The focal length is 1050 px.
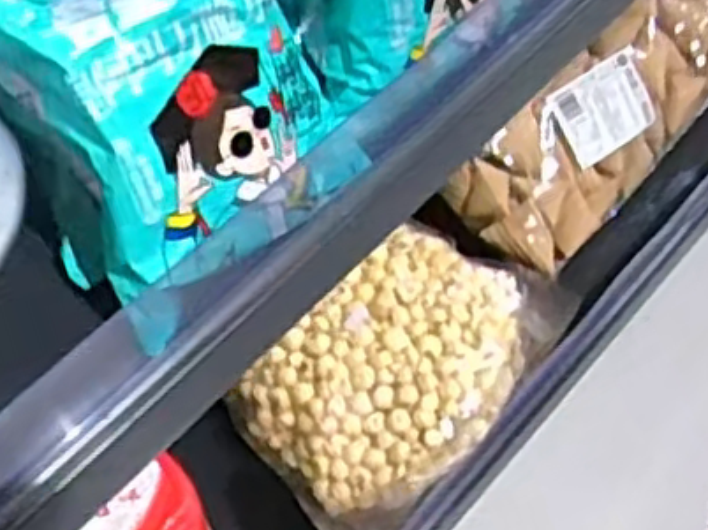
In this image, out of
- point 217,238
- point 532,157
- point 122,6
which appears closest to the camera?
point 122,6

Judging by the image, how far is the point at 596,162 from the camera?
3.020 ft

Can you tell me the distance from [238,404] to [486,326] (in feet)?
0.67

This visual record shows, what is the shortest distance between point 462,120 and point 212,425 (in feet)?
1.42

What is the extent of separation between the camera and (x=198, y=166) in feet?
1.28

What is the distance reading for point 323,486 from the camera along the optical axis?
0.79m

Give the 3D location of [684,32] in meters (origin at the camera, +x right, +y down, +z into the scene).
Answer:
(0.297, -0.209, 0.943)

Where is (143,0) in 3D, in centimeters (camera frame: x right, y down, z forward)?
(-7.0, -8.9, 36.8)

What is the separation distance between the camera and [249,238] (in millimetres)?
419

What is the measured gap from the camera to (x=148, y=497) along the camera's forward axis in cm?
63.7

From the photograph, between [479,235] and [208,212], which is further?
[479,235]

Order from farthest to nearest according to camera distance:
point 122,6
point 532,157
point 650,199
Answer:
point 650,199 → point 532,157 → point 122,6

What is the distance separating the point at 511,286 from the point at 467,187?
0.10 metres

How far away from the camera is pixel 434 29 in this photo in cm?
44.4

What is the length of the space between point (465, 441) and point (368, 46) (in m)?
0.41

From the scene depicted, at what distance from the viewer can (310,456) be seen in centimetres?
79.3

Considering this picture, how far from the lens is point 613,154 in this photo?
92.8cm

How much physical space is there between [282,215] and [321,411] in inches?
15.01

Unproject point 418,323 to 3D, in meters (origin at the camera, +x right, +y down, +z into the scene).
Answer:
(0.049, 0.044, 0.792)

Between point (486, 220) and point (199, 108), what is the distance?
0.55m

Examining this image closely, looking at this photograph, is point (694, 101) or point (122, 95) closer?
point (122, 95)

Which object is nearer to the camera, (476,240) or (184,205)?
(184,205)

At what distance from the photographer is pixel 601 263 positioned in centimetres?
97.9
